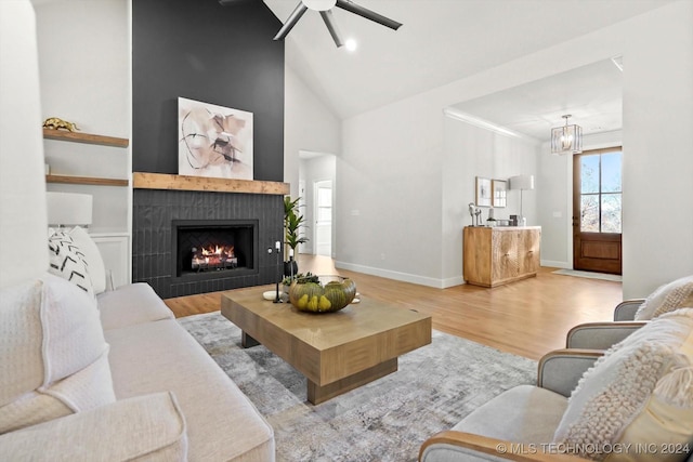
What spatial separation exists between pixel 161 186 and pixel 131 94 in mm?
1078

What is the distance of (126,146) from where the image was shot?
13.3ft

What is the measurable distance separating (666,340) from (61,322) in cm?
117

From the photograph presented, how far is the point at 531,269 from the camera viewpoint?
18.7 ft

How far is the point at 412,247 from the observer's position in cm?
529

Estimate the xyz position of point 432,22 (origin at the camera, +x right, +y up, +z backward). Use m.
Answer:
(0.98, 2.37, -3.90)

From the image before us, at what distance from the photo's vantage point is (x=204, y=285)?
433 centimetres

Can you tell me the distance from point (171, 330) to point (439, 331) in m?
2.09

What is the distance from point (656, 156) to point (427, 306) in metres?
2.50

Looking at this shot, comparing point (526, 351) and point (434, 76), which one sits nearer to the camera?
point (526, 351)

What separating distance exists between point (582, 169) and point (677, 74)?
156 inches

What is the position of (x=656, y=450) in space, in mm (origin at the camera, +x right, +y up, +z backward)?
(523, -371, -579)

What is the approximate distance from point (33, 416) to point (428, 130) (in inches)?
200

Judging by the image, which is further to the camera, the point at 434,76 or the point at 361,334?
the point at 434,76

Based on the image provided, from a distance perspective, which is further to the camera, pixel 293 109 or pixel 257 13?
pixel 293 109

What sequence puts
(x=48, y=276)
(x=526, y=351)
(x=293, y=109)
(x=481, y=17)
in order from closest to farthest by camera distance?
(x=48, y=276) → (x=526, y=351) → (x=481, y=17) → (x=293, y=109)

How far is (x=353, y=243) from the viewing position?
6.41 m

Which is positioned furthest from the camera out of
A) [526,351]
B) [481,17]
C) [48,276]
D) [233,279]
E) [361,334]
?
[233,279]

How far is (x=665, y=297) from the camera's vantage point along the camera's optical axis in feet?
4.60

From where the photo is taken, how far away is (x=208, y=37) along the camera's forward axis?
14.4ft

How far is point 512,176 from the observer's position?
616 cm

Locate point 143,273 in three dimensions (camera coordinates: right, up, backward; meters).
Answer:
(-2.32, -0.48, -3.92)

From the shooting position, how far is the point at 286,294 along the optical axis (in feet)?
7.71
